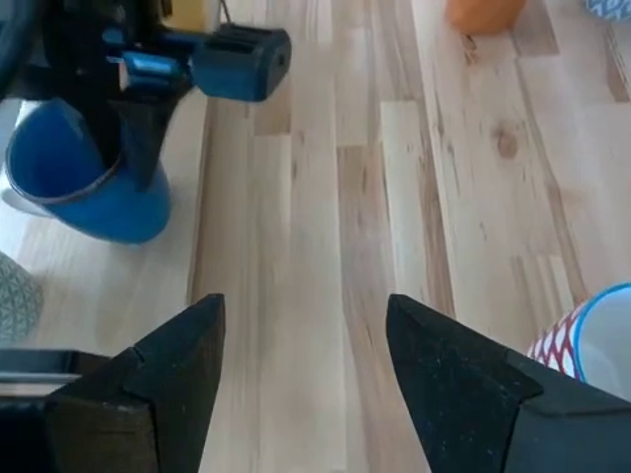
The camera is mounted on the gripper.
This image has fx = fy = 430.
1. Which side of the gripper, left or right, faces away from the blue mug at (93, 184) in the camera image?
Right.
2. Is a small leftward camera yaw a good way to centre the blue mug at (93, 184)?
Yes.
